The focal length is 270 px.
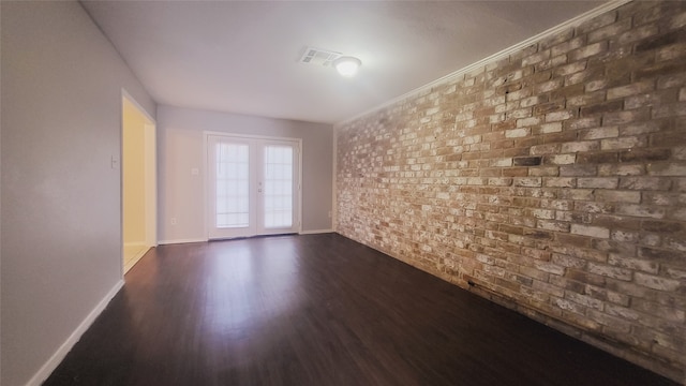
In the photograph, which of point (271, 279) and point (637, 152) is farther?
point (271, 279)

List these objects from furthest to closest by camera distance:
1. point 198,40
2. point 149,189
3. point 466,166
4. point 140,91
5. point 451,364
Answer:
point 149,189
point 140,91
point 466,166
point 198,40
point 451,364

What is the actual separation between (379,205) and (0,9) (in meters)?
3.98

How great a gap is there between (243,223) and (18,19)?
417 centimetres

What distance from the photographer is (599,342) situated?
1.86 metres

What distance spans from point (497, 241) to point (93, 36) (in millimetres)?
3873

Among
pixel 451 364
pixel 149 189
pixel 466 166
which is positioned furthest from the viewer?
pixel 149 189

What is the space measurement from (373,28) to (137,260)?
4.13 metres

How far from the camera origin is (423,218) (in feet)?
11.3

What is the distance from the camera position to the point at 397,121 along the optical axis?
13.0 ft

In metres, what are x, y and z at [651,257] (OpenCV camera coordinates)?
(1.89, 0.40, 1.65)

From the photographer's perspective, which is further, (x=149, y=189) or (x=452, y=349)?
(x=149, y=189)

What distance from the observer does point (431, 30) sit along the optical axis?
7.22ft

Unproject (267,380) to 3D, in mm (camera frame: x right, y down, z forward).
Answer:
(-428, 1060, 1521)

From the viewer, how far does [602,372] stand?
163 centimetres

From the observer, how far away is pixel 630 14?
174cm

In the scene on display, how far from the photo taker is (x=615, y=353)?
1787mm

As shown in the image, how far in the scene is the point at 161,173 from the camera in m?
4.62

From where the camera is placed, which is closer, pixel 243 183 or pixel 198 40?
pixel 198 40

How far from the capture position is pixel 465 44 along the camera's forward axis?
2408 millimetres

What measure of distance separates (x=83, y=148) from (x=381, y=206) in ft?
11.6

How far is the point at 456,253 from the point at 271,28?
2.83m

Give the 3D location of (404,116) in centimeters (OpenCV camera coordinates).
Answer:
(87, -109, 381)
